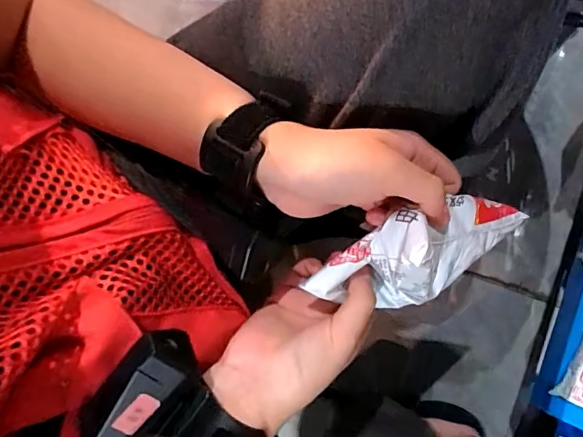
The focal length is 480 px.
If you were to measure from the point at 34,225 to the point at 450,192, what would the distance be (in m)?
0.235

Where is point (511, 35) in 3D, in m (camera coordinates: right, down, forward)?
(0.112, -0.094, 0.227)

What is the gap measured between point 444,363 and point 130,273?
0.514 m

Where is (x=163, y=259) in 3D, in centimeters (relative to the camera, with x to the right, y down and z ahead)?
(-8.1, 2.6, 33.5)

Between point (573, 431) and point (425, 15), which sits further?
point (573, 431)

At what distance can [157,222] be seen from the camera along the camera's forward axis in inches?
12.78

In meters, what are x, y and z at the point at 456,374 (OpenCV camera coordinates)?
(0.238, 0.226, 0.669)

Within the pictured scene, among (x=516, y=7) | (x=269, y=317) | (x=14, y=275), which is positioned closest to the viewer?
(x=516, y=7)

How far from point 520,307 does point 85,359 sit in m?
0.592

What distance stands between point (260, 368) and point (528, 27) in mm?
236

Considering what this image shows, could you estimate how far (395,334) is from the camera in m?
0.702

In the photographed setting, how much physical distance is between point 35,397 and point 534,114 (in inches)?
28.40

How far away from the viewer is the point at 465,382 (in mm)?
667

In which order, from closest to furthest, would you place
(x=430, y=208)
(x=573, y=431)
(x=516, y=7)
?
(x=516, y=7), (x=430, y=208), (x=573, y=431)

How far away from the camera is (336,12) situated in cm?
24.1

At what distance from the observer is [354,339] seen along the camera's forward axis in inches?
11.30

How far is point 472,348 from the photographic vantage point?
67.9cm

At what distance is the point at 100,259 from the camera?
313 mm

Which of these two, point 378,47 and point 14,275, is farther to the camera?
point 14,275

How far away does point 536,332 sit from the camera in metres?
0.666

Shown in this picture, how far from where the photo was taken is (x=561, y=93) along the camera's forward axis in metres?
0.696

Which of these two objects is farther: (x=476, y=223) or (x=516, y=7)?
(x=476, y=223)

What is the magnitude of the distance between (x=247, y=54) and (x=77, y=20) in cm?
10.8
